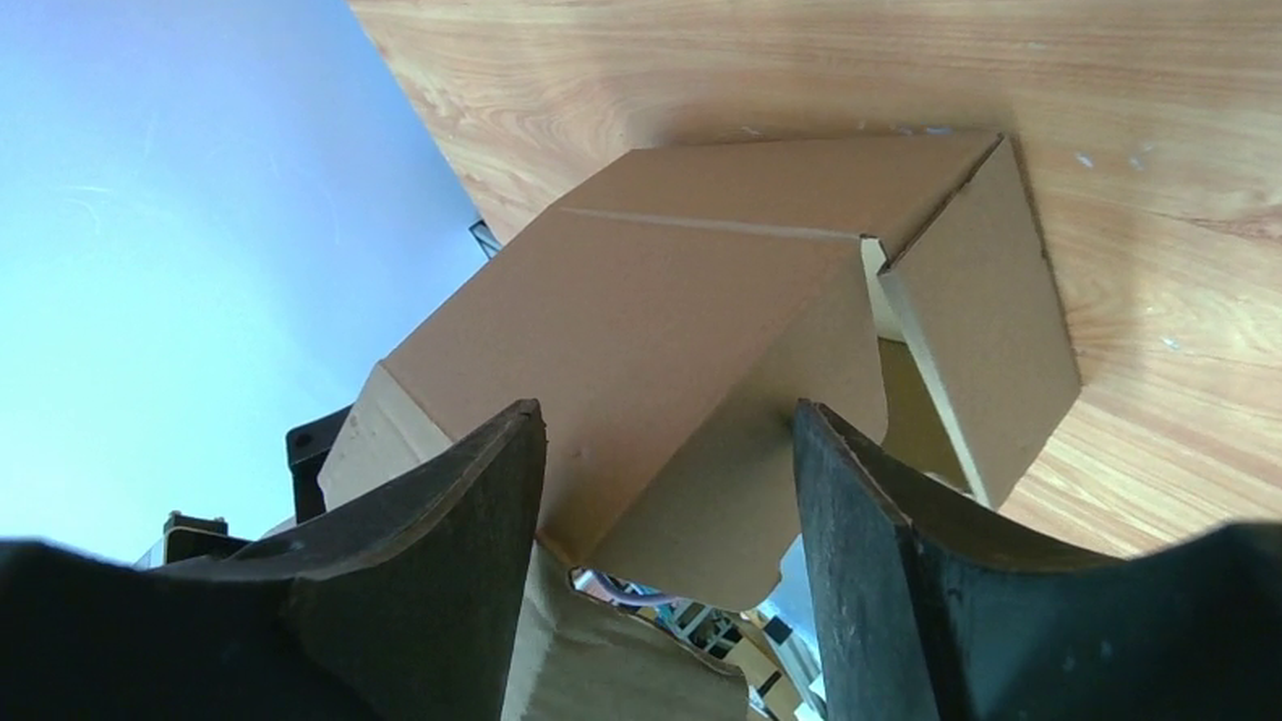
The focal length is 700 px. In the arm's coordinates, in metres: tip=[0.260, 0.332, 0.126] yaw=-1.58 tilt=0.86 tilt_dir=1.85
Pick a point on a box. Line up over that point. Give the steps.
Box: pixel (696, 298)
Spot straight below the gripper: (643, 408)
Offset right in the image ~ -0.016 m (as if seen from straight overhead; perspective puts the point's pixel right of the landing spot)
Offset up in the image ~ -0.009 m (as if seen from straight overhead; perspective puts the point's pixel above the landing spot)
Image right, in the arm's axes = (cos(yaw), sin(yaw)) = (cos(-1.58), sin(-1.58)) = (-0.009, -1.000)
Image up, in the arm's axes = (-sin(yaw), cos(yaw)) = (1.000, -0.009)
Move = offset right * image right + offset up * image up = -0.016 * (-0.009, -1.000) + (-0.009) * (1.000, -0.009) = (-0.009, 0.016) m
Target = tip + move = (0.260, 0.332) + (-0.009, 0.016) = (0.251, 0.348) m
Length of the move = sqrt((-0.009)**2 + 0.016**2) = 0.018 m
Lined up before moving (within 0.02 m)? 0.018 < 0.02, so yes
